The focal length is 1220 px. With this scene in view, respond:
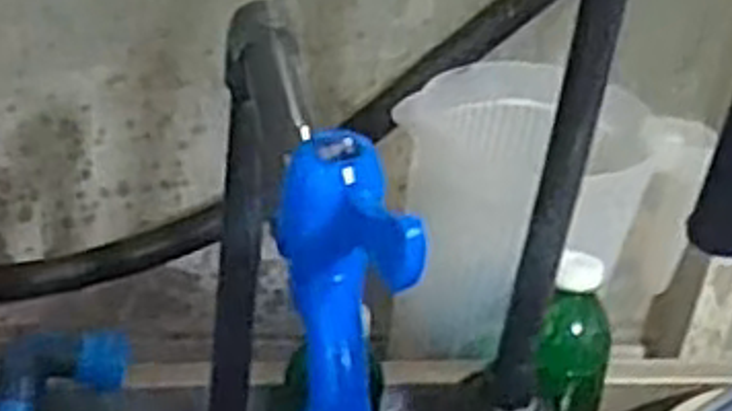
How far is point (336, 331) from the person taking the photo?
0.352 metres

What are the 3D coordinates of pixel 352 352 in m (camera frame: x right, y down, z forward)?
(-0.004, 0.043, 0.352)

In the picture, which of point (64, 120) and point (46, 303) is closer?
point (64, 120)

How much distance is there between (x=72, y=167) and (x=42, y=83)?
0.061m

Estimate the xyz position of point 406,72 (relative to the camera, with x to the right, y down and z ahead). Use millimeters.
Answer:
(25, -84, 781)

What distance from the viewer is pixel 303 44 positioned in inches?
30.41

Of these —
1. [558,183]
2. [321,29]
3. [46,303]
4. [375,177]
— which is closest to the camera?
[375,177]

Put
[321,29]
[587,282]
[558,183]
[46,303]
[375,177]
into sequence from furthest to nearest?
[46,303], [321,29], [587,282], [558,183], [375,177]

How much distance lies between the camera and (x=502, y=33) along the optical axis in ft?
2.475

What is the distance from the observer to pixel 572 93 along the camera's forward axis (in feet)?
1.820

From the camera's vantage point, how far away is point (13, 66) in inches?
29.66

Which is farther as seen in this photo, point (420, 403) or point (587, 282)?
point (420, 403)

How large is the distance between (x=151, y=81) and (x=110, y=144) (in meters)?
0.052

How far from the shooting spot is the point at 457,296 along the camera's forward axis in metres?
0.740

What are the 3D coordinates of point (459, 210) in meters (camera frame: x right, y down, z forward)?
(0.054, 0.003, 0.709)

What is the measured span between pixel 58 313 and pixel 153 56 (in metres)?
0.208

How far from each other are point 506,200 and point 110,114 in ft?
0.877

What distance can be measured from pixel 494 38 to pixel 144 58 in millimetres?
216

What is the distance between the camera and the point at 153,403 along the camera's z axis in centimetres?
79.5

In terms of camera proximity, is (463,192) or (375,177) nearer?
(375,177)

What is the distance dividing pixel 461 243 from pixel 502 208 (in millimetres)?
49

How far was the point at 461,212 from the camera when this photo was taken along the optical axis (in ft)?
2.323

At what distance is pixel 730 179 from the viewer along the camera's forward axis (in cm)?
36.1
